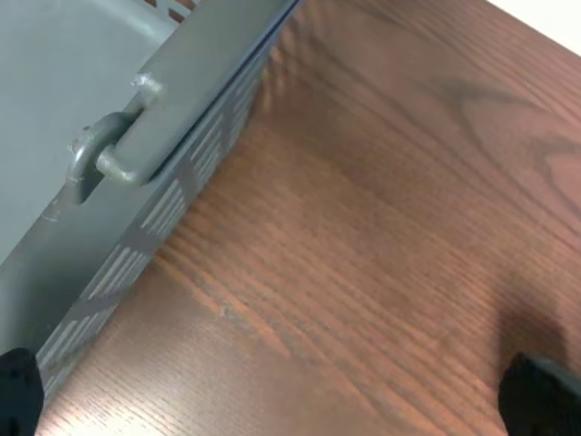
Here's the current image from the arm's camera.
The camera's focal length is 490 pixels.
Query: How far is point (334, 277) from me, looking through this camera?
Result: 0.377 meters
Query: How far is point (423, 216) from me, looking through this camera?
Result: 0.393 meters
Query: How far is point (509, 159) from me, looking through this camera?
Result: 0.410 meters
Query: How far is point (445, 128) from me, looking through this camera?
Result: 0.409 meters
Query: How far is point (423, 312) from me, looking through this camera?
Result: 0.380 meters
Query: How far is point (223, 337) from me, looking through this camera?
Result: 0.361 meters
